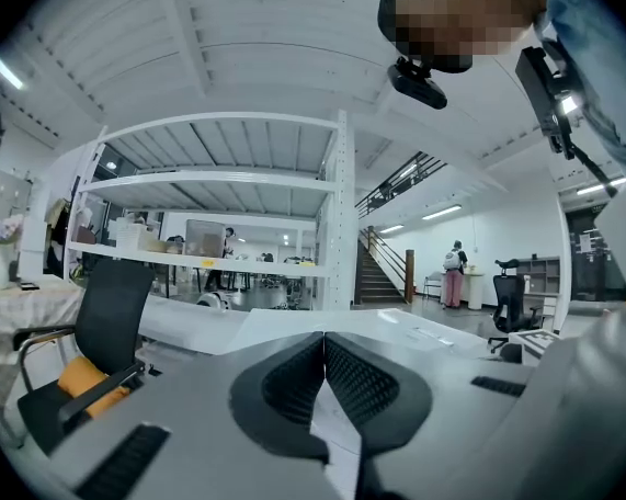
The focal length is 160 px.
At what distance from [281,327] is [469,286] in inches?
164.29

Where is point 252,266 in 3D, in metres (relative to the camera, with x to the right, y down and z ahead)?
(-0.261, 0.073, 0.695)

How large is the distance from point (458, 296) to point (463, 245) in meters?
1.30

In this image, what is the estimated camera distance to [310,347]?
0.09 metres

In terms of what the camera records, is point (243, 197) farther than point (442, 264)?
No

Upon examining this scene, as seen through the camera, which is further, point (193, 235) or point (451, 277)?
point (451, 277)

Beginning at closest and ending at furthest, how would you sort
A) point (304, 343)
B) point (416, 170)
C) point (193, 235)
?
point (304, 343)
point (193, 235)
point (416, 170)

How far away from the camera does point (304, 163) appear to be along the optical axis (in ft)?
4.11

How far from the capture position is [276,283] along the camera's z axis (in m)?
4.68

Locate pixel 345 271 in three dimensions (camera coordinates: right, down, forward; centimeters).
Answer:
(23.7, 15.5, 117.0)

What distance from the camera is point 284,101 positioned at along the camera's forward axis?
1.33 m

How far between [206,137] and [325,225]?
103.5 centimetres

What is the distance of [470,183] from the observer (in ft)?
7.60

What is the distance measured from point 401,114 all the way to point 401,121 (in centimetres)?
10.3

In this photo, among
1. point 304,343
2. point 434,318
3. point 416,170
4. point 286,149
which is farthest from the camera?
point 416,170

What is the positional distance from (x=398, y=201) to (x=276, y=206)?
148.97 inches

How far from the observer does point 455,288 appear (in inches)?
102.64

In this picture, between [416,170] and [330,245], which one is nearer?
[330,245]

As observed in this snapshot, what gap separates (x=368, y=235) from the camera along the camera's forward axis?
4.70 meters

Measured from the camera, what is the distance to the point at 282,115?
0.78 metres

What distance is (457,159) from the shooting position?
5.425ft

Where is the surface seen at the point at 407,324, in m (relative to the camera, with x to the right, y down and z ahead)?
(0.207, 0.164, 0.314)

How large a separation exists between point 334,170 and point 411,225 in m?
4.75
